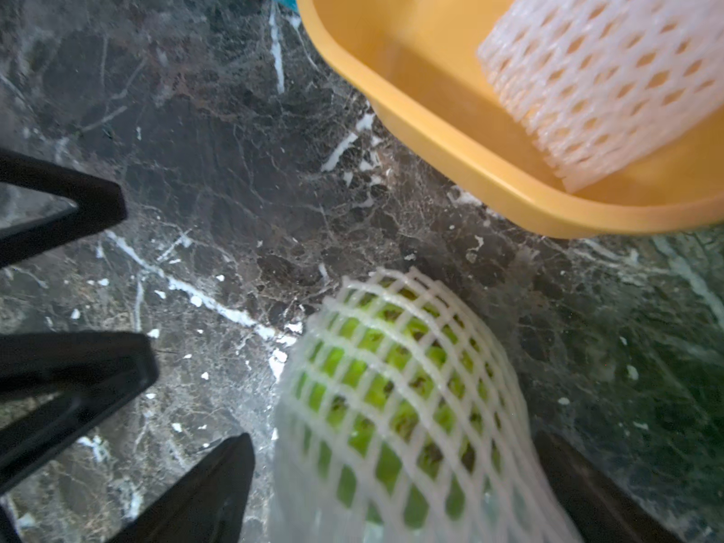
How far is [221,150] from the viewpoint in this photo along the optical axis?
7.71 inches

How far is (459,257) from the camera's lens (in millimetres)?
144

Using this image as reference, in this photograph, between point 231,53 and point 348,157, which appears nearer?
point 348,157

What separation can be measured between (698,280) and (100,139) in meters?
0.351

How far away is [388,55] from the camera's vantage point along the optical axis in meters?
0.156

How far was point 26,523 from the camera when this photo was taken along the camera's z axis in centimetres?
21.7

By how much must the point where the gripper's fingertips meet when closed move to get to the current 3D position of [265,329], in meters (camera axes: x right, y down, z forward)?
(-0.061, -0.022, 0.080)

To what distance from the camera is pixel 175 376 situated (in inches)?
7.50

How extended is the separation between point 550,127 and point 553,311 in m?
0.072

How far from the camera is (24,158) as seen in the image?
0.119 m

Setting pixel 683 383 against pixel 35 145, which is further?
pixel 35 145

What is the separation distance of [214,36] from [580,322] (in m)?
0.261

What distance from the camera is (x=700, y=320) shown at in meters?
0.110

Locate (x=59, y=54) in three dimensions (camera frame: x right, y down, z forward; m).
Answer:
(-0.226, -0.152, 0.254)

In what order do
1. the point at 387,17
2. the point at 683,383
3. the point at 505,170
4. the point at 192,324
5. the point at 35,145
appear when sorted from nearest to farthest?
1. the point at 505,170
2. the point at 683,383
3. the point at 387,17
4. the point at 192,324
5. the point at 35,145

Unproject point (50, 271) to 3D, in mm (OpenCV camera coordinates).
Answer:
(-218, 0, 234)

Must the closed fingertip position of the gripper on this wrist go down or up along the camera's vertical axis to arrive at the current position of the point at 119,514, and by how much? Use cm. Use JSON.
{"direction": "down", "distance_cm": 8.5}

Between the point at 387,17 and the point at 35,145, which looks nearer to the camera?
the point at 387,17

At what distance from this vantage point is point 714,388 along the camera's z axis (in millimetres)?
107

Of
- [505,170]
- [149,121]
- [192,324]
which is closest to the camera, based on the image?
[505,170]

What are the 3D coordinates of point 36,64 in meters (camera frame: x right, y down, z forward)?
(-0.250, -0.150, 0.262)

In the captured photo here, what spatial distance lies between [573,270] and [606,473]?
0.260 feet

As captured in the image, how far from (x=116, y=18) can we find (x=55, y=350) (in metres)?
0.278

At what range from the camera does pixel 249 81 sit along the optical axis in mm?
194

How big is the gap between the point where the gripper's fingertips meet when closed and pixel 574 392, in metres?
0.088

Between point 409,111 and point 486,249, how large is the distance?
0.248 ft

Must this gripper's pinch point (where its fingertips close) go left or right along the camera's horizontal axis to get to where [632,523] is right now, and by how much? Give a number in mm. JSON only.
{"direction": "right", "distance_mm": 45}
